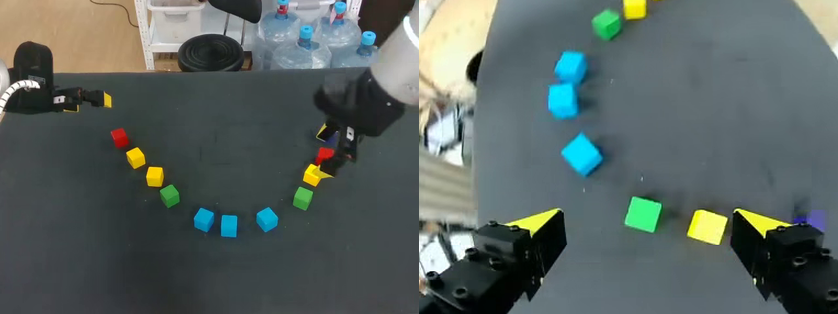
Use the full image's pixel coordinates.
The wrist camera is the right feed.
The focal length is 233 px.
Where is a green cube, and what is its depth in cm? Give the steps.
Pixel: (643, 215)
Edge pixels: (627, 210), (658, 218)
Size in pixels = sqrt((658 - 627)**2 + (218 - 210)**2) = 32 px
Physical size ~ 3.1 cm
Depth = focal length * physical size / size in pixels = 233 * 3.1 / 32 = 22.6 cm
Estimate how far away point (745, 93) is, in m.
0.308
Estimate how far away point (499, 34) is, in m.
0.339
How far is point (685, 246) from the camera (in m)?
0.233
